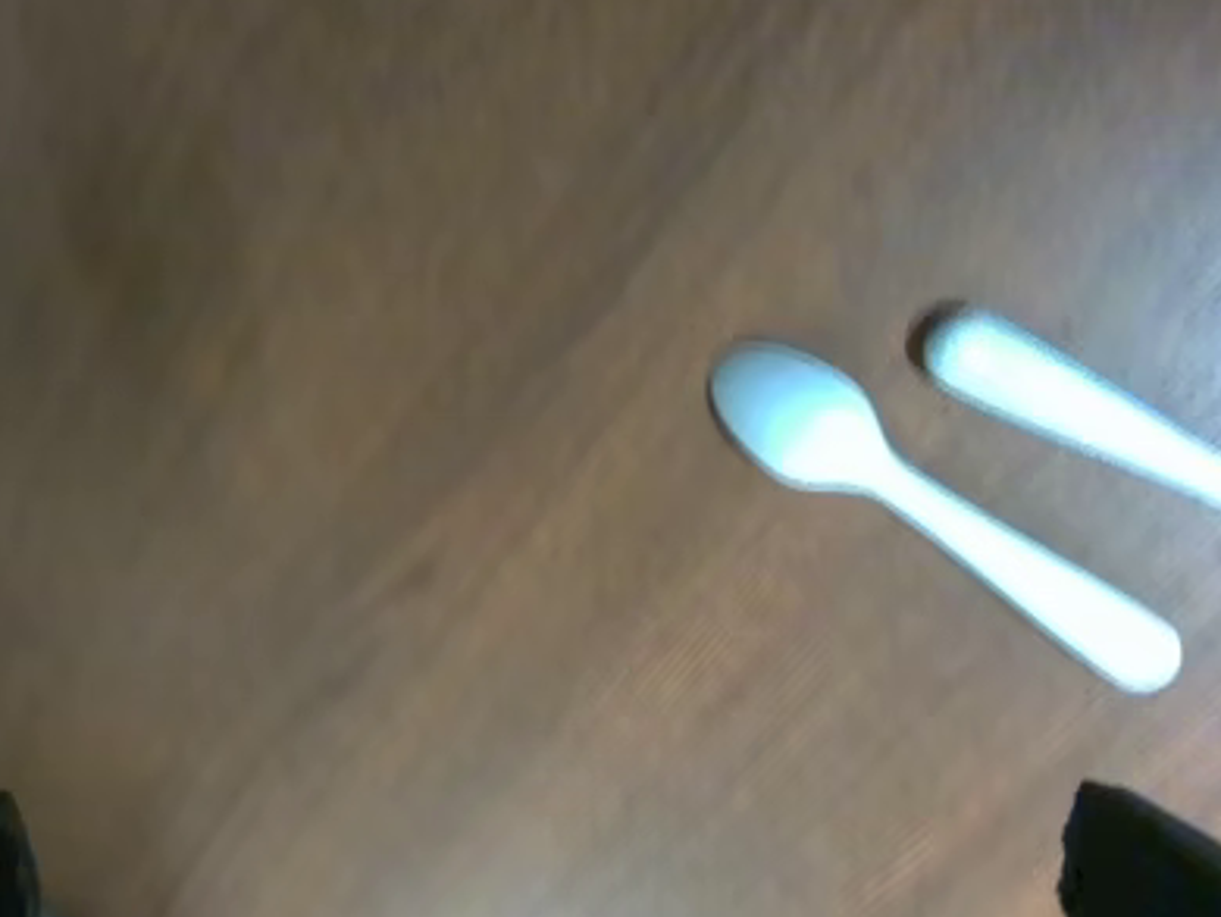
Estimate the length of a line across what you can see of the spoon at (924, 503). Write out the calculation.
Real span ~ 16.0 cm
Edge pixels: (717, 365), (1175, 670)
Span in pixels = sqrt((1175 - 717)**2 + (670 - 365)**2) = 550 px
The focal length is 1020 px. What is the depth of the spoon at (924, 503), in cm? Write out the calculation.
Distance = focal length * real span / span in pixels = 1020 * 16.0 / 550 = 29.7 cm
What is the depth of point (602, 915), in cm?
36.1
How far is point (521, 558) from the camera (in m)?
0.326
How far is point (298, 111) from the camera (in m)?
0.298
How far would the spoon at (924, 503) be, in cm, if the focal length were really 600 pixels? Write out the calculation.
Distance = focal length * real span / span in pixels = 600 * 16.0 / 550 = 17.5 cm
